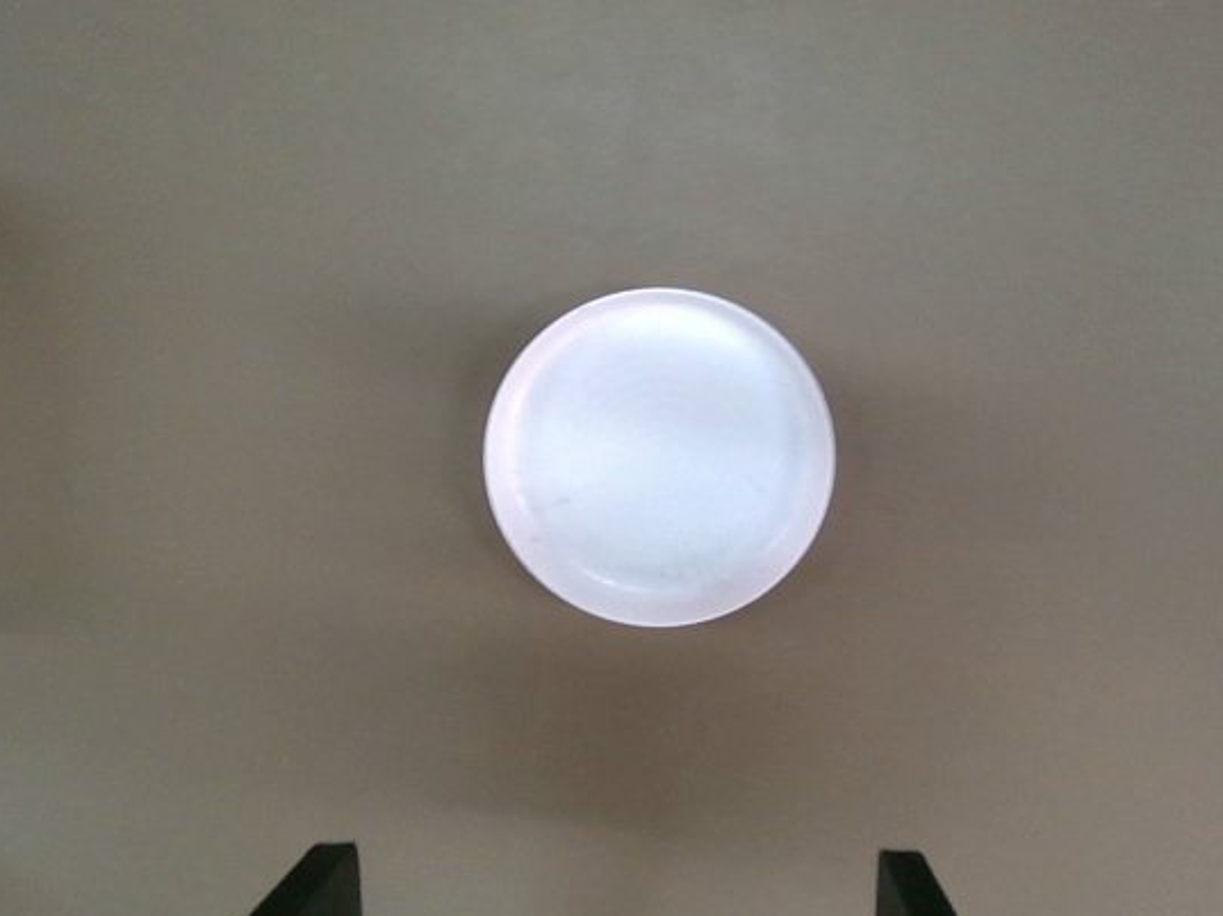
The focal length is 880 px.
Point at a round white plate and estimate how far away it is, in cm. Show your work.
Location: (661, 443)
Opposite edges: (486, 456), (834, 456)
Apparent size = 834 − 486 = 348 px
Real size ≈ 18.5 cm
Depth = focal length × real size / apparent size = 880 × 18.5 / 348 = 46.8 cm
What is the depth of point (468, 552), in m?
0.50
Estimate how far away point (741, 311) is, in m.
0.44
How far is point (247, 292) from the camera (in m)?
0.45
